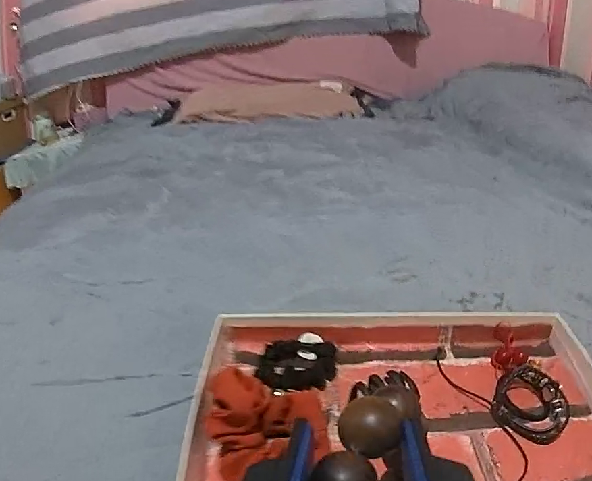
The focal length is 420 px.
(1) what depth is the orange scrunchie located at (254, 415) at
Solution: Around 24.1cm
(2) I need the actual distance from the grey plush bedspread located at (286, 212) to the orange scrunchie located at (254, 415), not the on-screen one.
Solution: Around 43.4cm
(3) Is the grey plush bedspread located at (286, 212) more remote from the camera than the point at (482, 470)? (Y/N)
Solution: Y
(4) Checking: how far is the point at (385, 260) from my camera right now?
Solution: Around 51.2cm
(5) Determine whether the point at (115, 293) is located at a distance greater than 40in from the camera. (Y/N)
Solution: N
